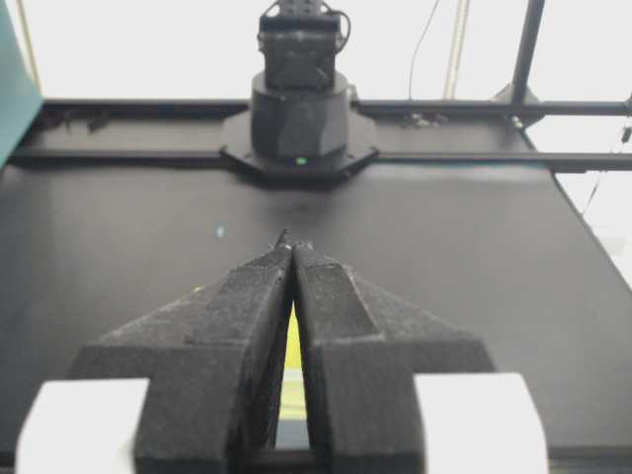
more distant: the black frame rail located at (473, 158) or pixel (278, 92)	the black frame rail located at (473, 158)
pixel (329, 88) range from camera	702 mm
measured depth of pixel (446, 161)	801 mm
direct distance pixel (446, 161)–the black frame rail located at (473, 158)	34 mm
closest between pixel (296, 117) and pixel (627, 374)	pixel (627, 374)
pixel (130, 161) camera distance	798 mm
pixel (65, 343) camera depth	506 mm
